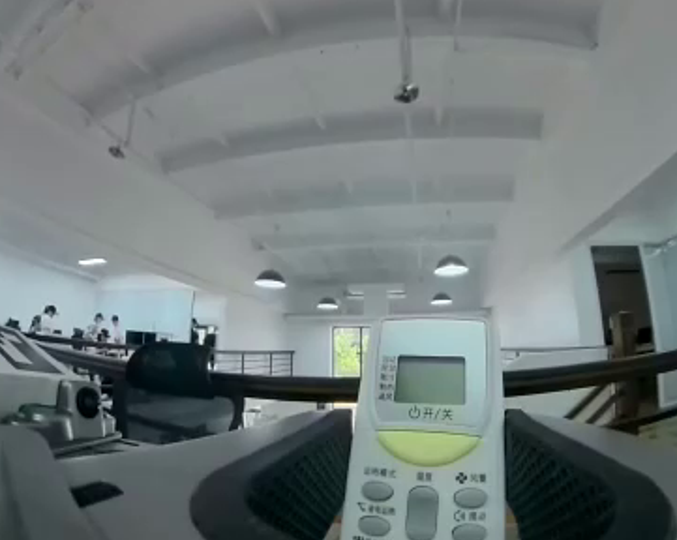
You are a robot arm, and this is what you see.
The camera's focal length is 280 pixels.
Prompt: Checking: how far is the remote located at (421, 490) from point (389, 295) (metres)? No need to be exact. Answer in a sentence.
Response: A straight line from the remote located at (421, 490) to point (389, 295) would be 6.3 m long.

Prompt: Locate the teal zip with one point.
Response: The camera can't see the teal zip from here.

